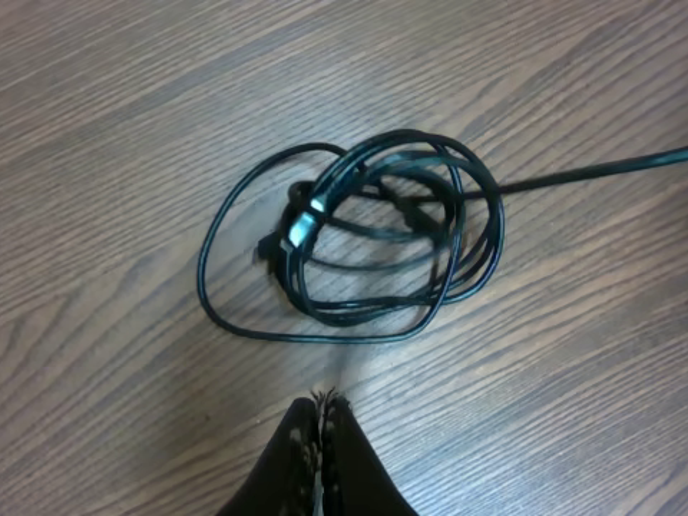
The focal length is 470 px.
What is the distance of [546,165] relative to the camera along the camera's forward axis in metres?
0.317

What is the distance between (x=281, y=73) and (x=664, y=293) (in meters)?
0.295

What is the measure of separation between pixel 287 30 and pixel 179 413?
25.4 cm

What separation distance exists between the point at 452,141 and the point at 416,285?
0.098 m

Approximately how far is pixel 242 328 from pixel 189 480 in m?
0.098

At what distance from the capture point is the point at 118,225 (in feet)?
0.934

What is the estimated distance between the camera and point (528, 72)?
319mm

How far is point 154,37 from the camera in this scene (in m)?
0.294

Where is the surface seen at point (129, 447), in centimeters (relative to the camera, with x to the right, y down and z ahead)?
(-13.1, 11.6, 27.8)

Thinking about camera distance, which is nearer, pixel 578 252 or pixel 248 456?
pixel 248 456

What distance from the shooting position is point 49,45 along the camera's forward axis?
0.286 meters

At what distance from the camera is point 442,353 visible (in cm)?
30.2

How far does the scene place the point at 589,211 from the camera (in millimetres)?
318

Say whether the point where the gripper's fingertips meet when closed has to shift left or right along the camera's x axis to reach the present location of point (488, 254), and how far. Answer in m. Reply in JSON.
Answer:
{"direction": "right", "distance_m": 0.098}

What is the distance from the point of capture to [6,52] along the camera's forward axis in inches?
11.15

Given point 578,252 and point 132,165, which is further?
point 578,252

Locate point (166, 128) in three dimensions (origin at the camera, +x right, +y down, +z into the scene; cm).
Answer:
(-11.3, -8.2, 29.1)

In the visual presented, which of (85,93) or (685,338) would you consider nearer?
(85,93)

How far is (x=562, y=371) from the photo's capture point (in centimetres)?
31.0

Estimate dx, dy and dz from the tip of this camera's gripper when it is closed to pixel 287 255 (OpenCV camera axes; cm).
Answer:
(-3.0, -3.5, 18.7)

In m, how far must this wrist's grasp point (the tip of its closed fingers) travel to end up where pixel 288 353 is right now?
0.200

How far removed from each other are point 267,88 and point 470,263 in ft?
0.571

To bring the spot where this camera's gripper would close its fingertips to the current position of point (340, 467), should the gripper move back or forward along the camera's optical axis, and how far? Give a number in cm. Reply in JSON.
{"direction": "back", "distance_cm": 2.7}

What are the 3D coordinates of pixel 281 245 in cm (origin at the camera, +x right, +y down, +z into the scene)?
(-3.8, -0.7, 28.4)

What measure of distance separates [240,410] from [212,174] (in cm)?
14.9
